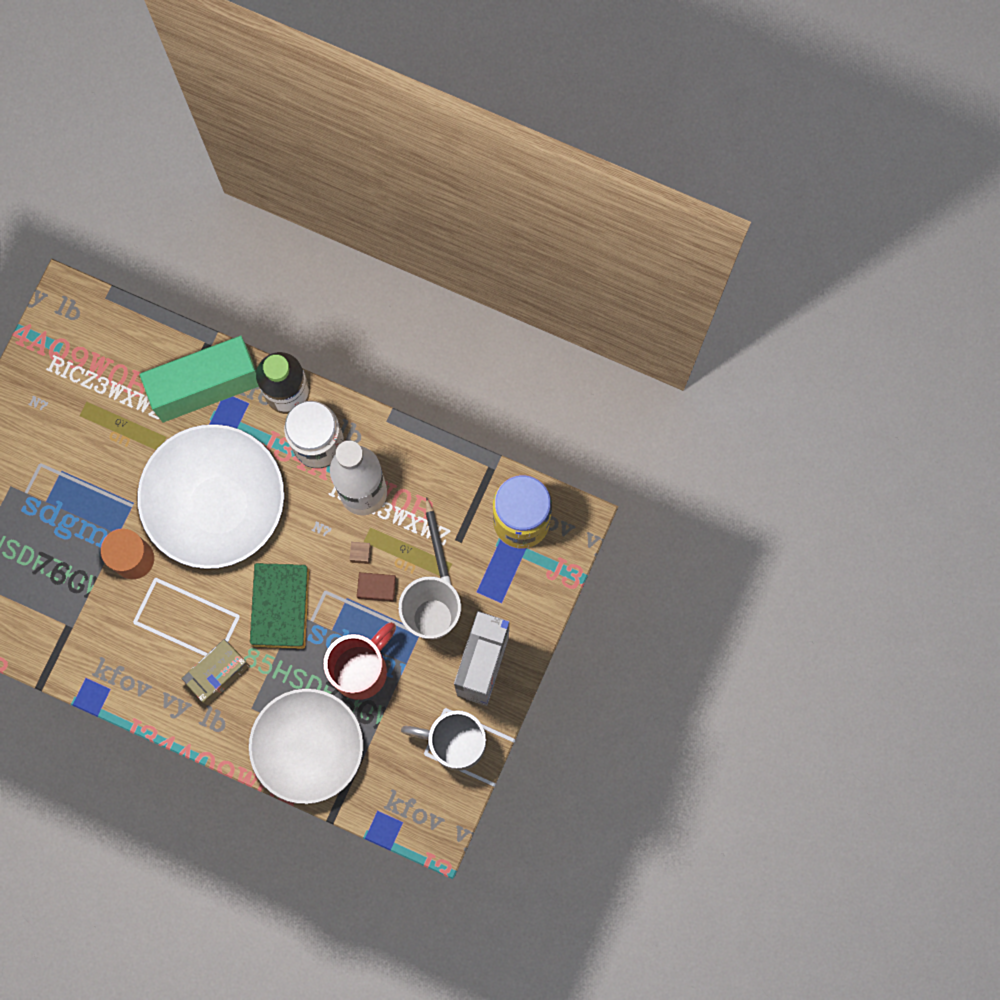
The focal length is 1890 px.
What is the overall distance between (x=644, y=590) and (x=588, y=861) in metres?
0.429

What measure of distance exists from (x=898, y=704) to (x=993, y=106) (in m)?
1.005

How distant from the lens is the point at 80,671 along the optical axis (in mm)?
2333

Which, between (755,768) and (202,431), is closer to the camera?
(202,431)

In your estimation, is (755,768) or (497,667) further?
(755,768)

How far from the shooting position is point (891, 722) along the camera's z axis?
293.2 cm

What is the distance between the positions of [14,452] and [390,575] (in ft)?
1.656

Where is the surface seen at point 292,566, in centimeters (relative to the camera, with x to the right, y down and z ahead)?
(-25.6, 8.2, 232.7)

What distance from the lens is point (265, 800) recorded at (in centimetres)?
290.9

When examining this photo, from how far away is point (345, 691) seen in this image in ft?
7.297

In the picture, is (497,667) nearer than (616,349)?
Yes

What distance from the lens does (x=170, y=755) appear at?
2922 millimetres

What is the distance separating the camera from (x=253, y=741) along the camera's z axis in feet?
7.479

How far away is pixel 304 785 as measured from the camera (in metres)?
2.295

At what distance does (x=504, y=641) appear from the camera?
7.252 ft

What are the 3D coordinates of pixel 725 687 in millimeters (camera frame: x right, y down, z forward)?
(351, 292, 2942)

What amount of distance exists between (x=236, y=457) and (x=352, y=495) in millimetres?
204
